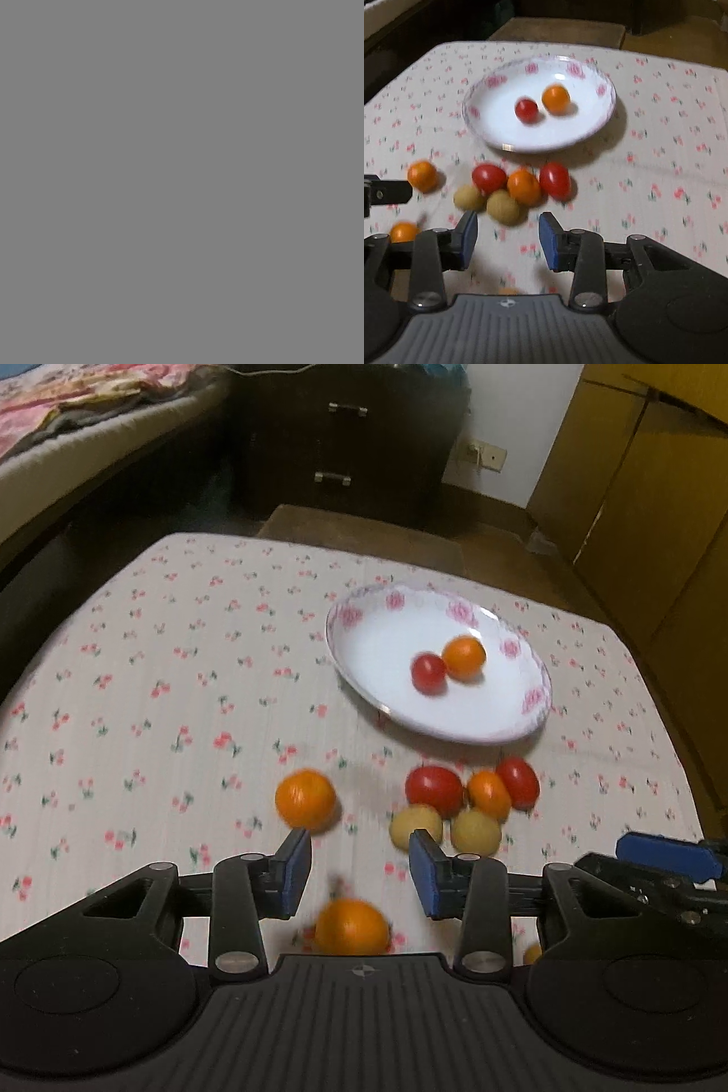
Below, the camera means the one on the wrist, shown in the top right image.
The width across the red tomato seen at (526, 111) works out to 29 millimetres.
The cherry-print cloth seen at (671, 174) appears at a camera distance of 251 millimetres.
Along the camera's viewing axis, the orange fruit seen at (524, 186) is 252 millimetres out.
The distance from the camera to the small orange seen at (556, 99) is 321 millimetres.
